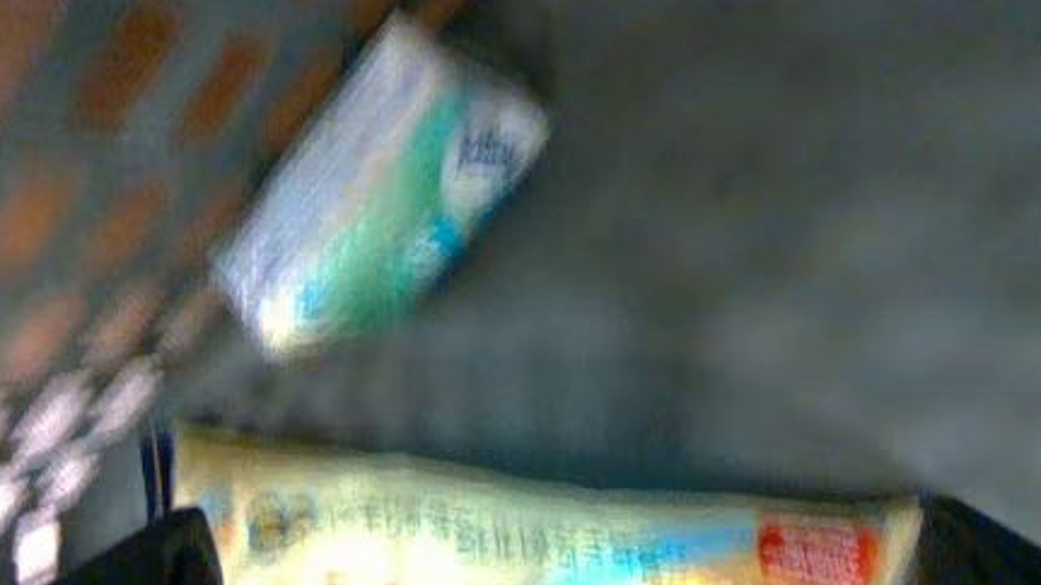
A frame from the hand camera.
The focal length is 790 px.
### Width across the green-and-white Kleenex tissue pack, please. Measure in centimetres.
4.6 centimetres

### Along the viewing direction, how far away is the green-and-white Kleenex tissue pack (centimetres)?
16.8 centimetres

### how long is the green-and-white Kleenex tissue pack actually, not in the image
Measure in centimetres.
7.9 centimetres

